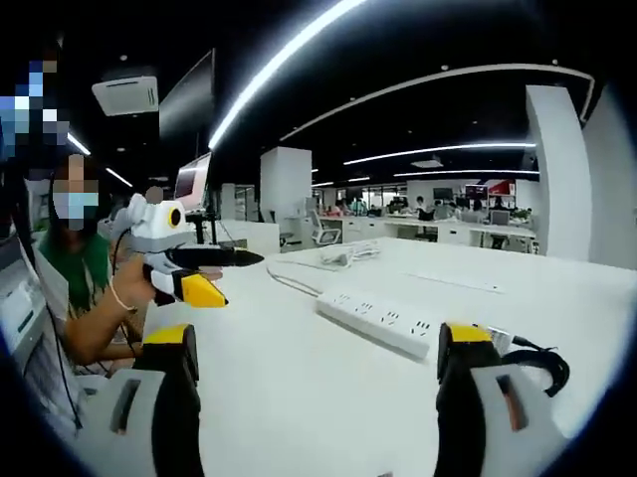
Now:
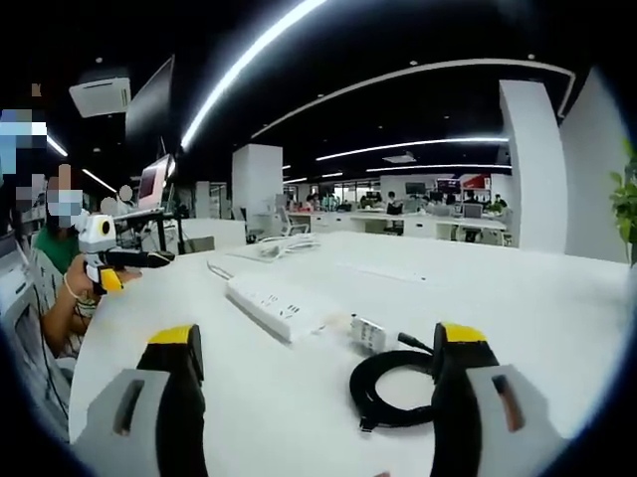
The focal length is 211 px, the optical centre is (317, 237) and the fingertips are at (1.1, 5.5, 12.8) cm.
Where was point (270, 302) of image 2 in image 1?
[393, 320]
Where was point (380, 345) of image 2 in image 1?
[506, 347]
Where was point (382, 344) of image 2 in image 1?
[507, 346]
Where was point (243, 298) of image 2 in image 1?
[352, 316]
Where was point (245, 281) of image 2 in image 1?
[345, 297]
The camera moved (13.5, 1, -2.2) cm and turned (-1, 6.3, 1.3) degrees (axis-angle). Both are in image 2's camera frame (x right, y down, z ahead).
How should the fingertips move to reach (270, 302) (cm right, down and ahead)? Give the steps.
Same point in image 1: (393, 320)
Lens distortion: too large to triangulate
Estimated depth ≈ 27.3 cm
Right of the camera ≈ -6.5 cm
Down from the camera ≈ 9.0 cm
Offset = (right, down, depth) - fingertips = (-6.5, 9.0, 27.3) - (1.1, 5.5, 12.8) = (-7.6, 3.5, 14.5) cm
Would the fingertips close on that exact spot? no
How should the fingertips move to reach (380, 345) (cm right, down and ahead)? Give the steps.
Same point in image 1: (506, 347)
Lens distortion: too large to triangulate
Estimated depth ≈ 18.6 cm
Right of the camera ≈ 6.3 cm
Down from the camera ≈ 11.0 cm
Offset = (right, down, depth) - fingertips = (6.3, 11.0, 18.6) - (1.1, 5.5, 12.8) = (5.2, 5.5, 5.8) cm
Would the fingertips close on that exact spot? no
